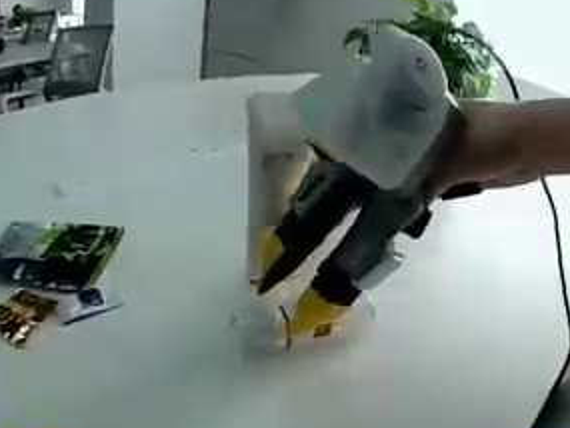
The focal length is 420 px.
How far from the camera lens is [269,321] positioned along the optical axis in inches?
12.99

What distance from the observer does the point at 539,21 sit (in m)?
1.918

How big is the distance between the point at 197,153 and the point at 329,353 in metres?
0.456

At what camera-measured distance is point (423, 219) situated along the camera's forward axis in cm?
25.4

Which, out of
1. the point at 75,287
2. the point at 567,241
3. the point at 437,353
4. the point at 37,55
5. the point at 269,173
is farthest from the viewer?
the point at 37,55

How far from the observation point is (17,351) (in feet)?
0.933

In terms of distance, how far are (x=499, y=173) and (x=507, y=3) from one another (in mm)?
2476

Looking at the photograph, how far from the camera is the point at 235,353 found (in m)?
0.318

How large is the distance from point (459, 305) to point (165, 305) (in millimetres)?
289

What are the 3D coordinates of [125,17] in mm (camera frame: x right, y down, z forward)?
(-1081, -1368, 2518)

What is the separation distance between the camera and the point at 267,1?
3.178 m

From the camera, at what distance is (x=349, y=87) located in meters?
0.193

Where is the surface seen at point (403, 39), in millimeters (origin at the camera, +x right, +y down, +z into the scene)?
(54, -82, 179)

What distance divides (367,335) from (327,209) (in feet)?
0.442

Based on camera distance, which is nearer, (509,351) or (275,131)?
(275,131)

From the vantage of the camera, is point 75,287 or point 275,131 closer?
point 275,131

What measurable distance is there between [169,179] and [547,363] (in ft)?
1.727

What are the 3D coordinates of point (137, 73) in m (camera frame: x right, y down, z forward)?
(-1.048, -1.024, 2.773)

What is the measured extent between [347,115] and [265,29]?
3.449 metres

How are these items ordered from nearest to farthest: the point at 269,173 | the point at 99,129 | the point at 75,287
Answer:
the point at 269,173 → the point at 75,287 → the point at 99,129

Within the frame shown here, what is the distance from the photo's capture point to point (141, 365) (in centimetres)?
29.6

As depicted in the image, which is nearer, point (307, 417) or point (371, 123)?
point (371, 123)

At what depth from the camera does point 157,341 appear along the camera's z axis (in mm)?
320
